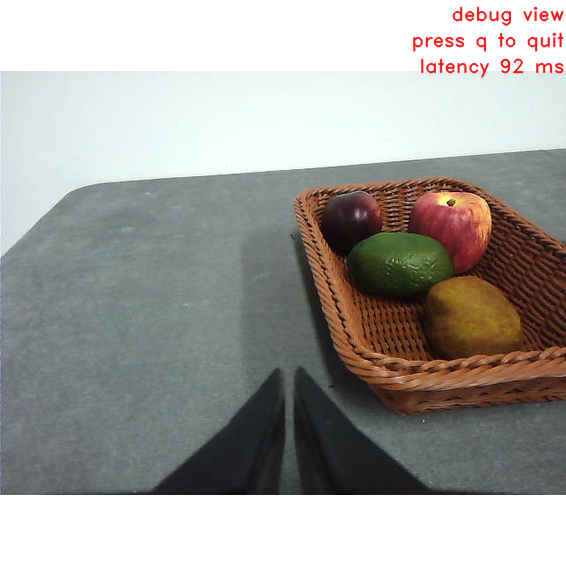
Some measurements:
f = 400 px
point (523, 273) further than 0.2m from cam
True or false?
true
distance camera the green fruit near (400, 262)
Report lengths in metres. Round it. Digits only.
0.32
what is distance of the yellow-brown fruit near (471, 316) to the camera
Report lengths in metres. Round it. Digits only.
0.26
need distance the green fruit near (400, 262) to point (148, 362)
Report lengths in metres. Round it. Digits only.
0.21
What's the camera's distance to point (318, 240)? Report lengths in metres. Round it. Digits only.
0.34
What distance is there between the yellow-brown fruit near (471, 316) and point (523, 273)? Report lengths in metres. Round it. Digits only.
0.11
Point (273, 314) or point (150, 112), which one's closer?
point (273, 314)
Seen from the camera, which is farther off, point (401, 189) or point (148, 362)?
point (401, 189)
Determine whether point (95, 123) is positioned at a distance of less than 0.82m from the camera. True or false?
true
